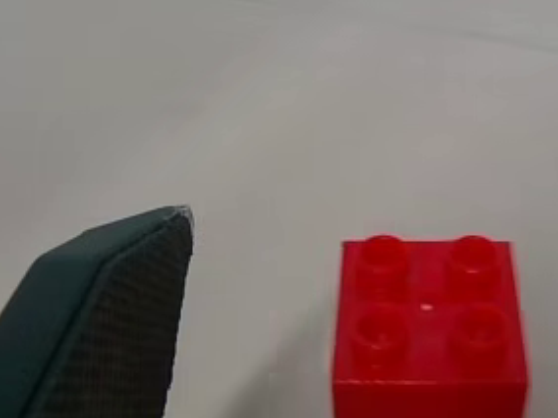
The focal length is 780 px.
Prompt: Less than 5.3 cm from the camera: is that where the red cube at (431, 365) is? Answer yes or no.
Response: no

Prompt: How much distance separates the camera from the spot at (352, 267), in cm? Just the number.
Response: 12.8

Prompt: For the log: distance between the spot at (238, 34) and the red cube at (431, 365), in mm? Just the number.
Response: 169

